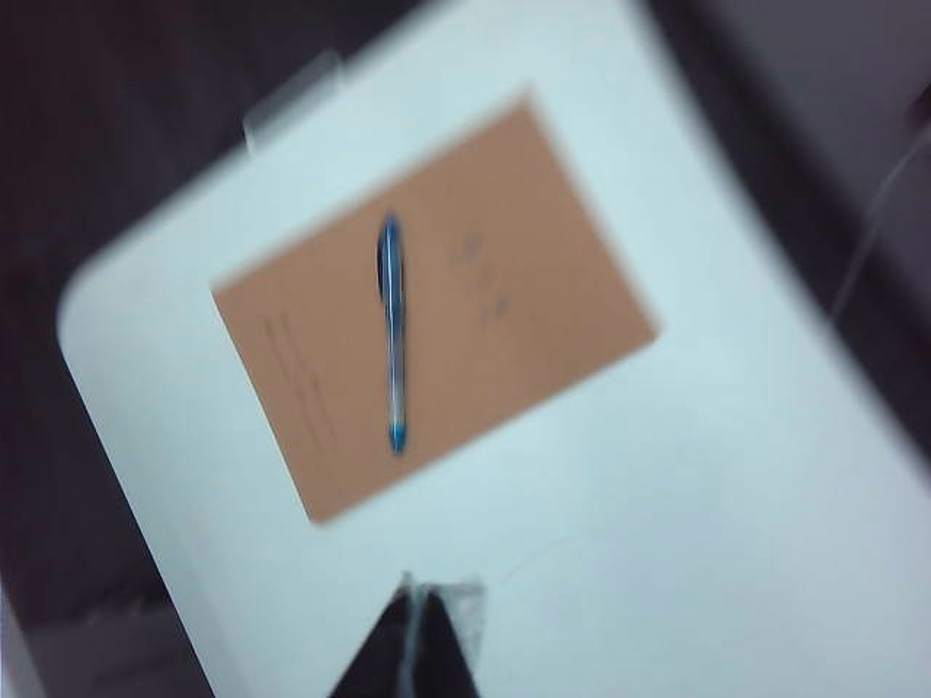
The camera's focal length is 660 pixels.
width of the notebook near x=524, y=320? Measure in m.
0.175 metres

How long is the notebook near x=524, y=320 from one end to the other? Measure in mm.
248 millimetres

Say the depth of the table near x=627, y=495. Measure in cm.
40.0 centimetres

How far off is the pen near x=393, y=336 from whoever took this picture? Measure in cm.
42.8 centimetres

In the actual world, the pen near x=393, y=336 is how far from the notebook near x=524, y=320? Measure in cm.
8.5 centimetres

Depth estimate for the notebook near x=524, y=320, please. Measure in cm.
42.0 centimetres

